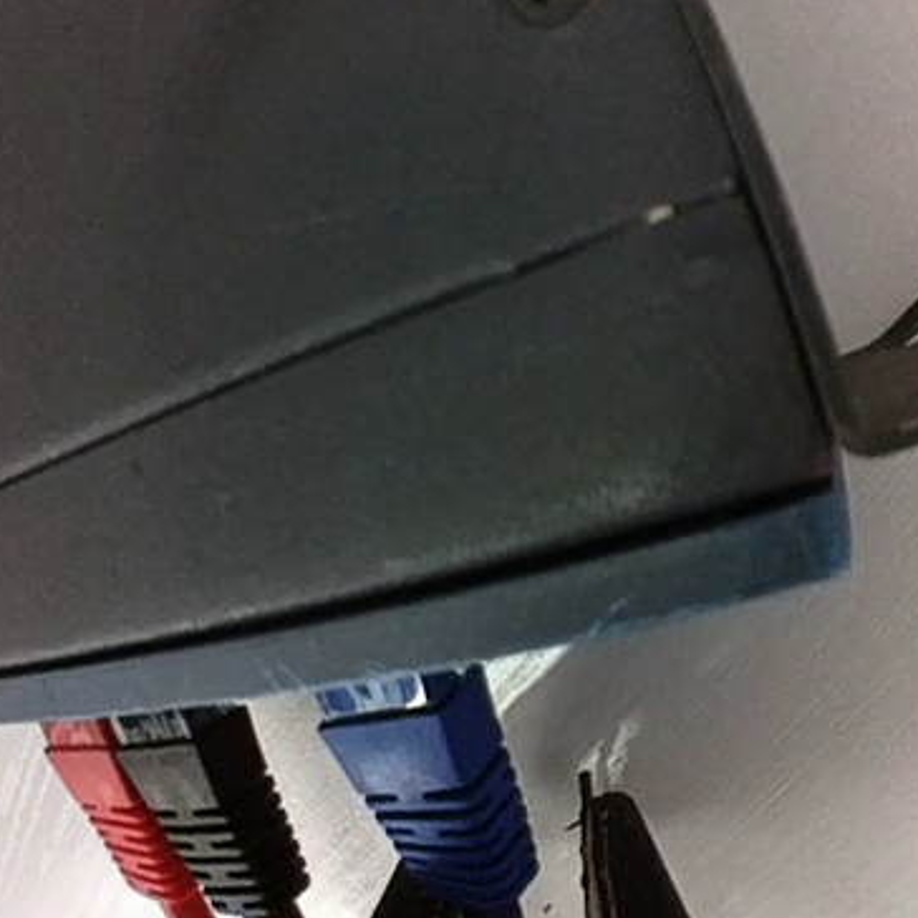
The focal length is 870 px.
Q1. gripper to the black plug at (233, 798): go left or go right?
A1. left

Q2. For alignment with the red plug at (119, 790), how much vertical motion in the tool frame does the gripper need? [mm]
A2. 13 up

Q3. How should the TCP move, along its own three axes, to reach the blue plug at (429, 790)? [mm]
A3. 8 left, 28 up, 14 back

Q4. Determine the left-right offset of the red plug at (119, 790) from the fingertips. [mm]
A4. 45 left

